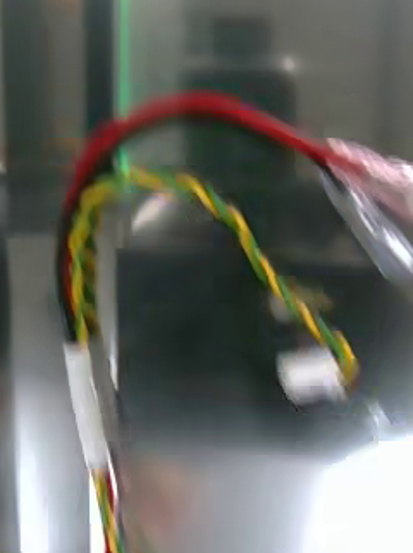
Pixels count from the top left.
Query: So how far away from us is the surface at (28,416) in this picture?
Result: 13.7 cm
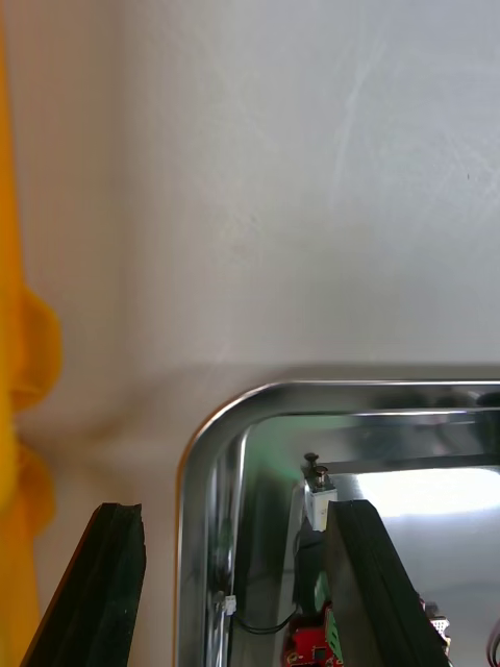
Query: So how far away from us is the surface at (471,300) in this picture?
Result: 17.3 cm
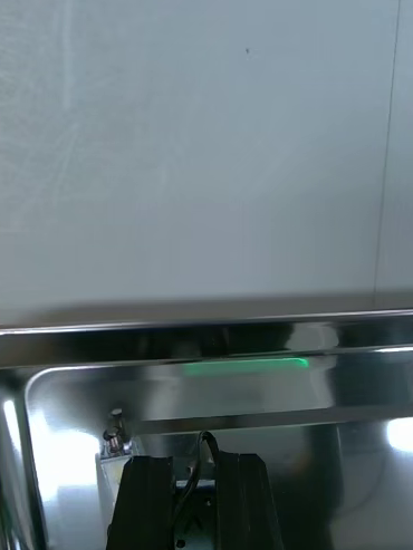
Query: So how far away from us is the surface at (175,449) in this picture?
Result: 16.7 cm
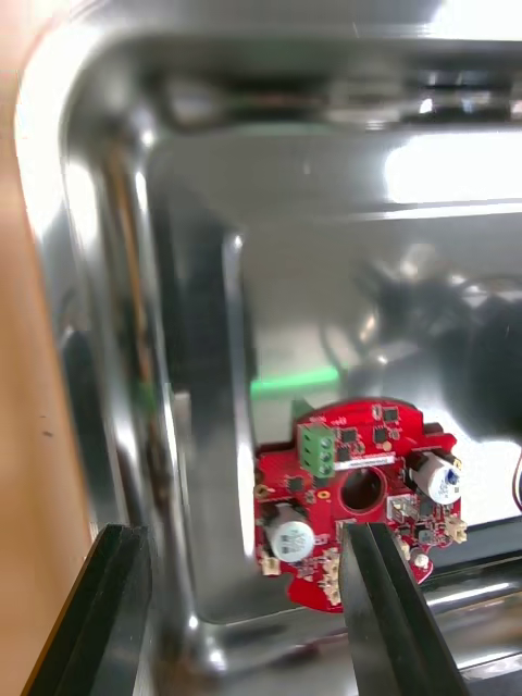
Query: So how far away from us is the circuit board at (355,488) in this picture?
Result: 17.5 cm
